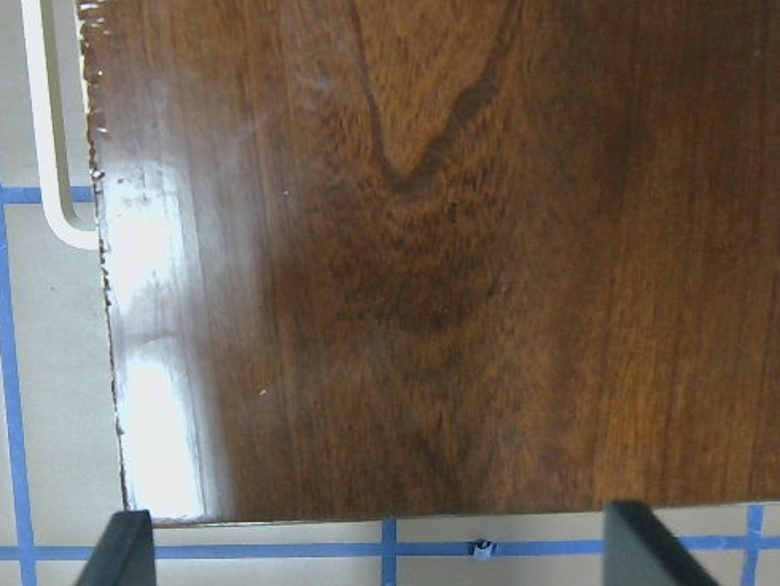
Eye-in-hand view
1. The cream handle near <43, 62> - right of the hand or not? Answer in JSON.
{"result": false}
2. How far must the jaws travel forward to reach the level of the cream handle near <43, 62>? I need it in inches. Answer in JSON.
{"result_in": 5.2}
